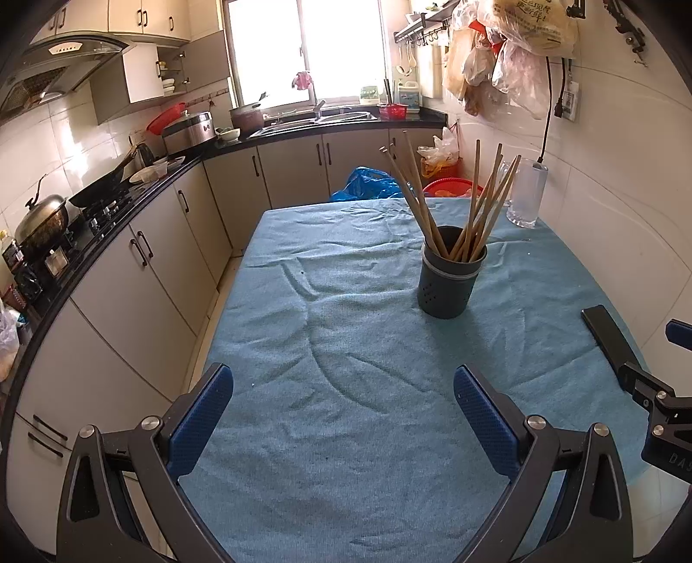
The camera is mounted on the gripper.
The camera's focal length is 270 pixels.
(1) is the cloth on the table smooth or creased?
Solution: Creased, spread over the table
(2) Please report the distance between the lens and point (193, 155). Report lengths in cm.
Solution: 122.6
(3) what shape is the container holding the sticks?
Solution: Roughly cylindrical
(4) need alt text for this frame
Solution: A kitchen seen over a blue-covered table with a dark pot of wooden sticks, with gripper fingers in the foreground.
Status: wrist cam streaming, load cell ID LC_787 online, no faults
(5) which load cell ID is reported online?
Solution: LC_787
